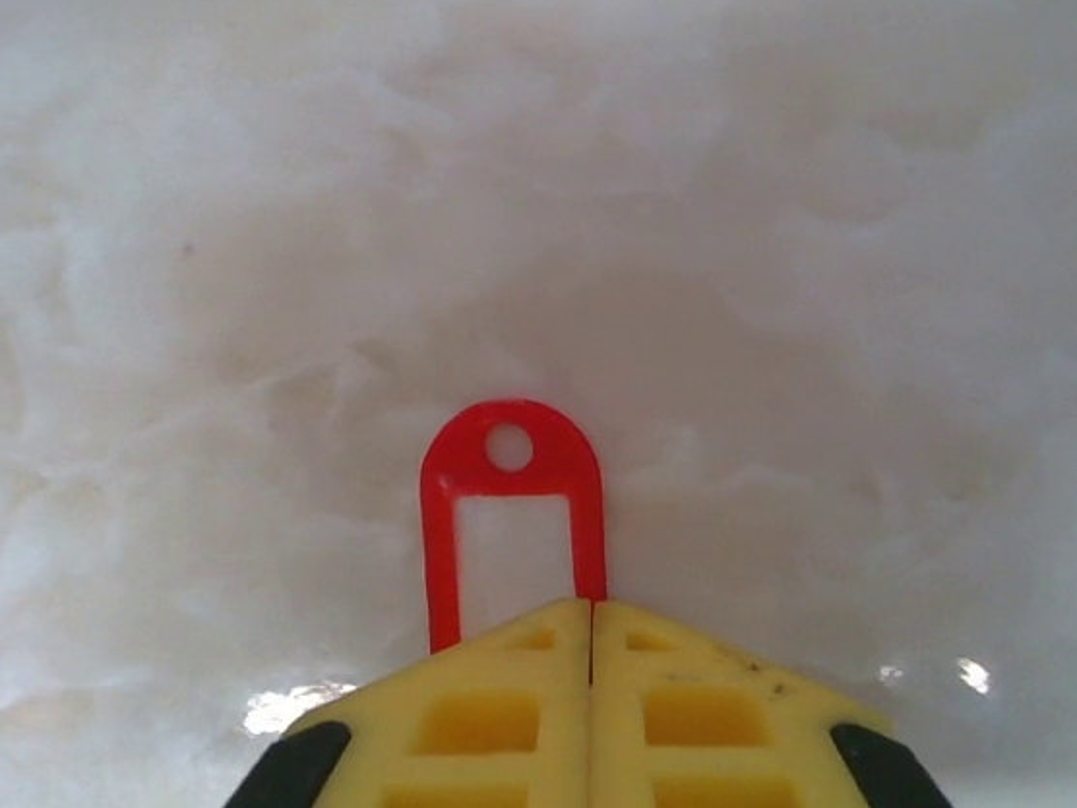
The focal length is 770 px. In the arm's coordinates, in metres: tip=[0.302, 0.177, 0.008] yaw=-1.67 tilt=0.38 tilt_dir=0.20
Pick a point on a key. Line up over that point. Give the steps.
Key: at (512, 520)
Where the gripper would land: (596, 633)
Error right in the picture ~ -0.009 m
Error up in the picture ~ 0.014 m
Picture right, in the arm's axes = (cos(yaw), sin(yaw)) = (cos(-1.67), sin(-1.67)) = (-0.099, -0.995)
Picture up, in the arm's axes = (-sin(yaw), cos(yaw)) = (0.995, -0.099)
Move = error right * picture right + error up * picture up = -0.009 * (-0.099, -0.995) + 0.014 * (0.995, -0.099) = (0.015, 0.008) m
New position = tip + move = (0.302, 0.177) + (0.015, 0.008) = (0.317, 0.185) m
Length of the move = sqrt(0.015**2 + 0.008**2) = 0.017 m
Already lined up (within 0.02 m)? 0.017 < 0.02, so yes
